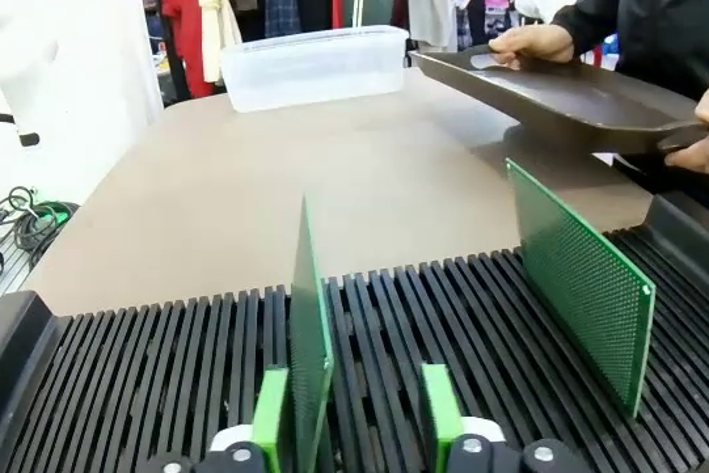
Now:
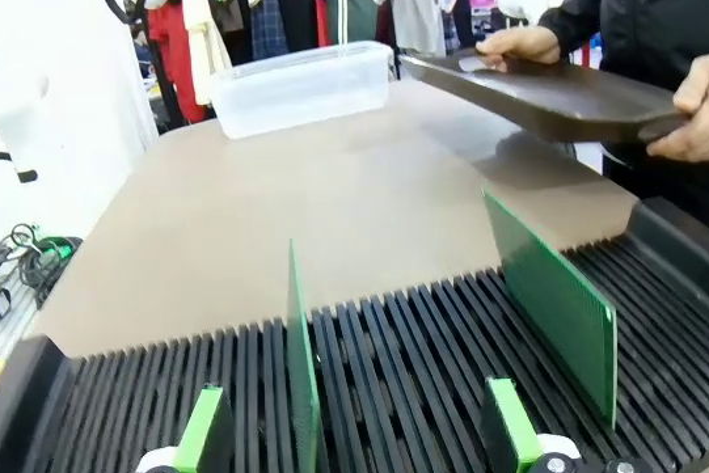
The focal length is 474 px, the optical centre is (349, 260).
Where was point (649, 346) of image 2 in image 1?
[669, 337]
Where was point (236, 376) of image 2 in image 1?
[233, 343]
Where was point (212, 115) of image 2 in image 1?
[221, 90]
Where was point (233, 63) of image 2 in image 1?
[245, 40]
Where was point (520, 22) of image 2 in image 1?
[536, 22]
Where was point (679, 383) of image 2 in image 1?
[700, 376]
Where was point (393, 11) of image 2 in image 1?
[409, 2]
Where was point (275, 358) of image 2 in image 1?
[276, 326]
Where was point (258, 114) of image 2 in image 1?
[269, 89]
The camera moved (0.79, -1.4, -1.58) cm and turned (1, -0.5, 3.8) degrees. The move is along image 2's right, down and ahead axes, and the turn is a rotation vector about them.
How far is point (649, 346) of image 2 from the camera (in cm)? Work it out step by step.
Match in image 1: (669, 337)
Lens distortion: too large to triangulate
Estimated depth ≈ 22.0 cm
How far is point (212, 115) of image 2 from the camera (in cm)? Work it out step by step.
Match in image 1: (221, 90)
Lens distortion: too large to triangulate
Estimated depth ≈ 201.0 cm
